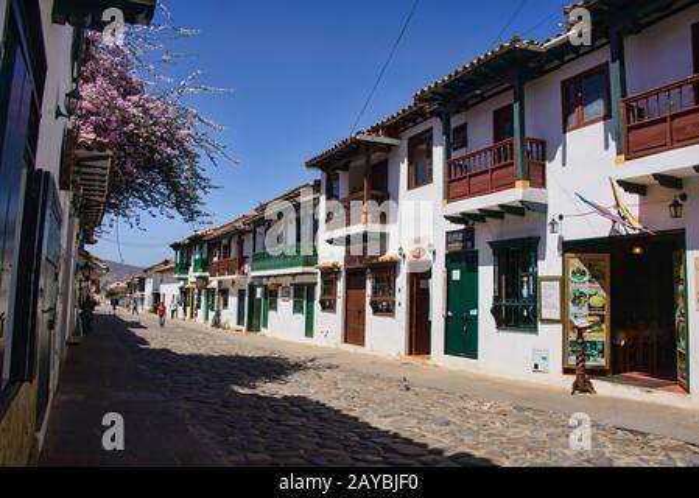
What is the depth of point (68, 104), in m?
6.598
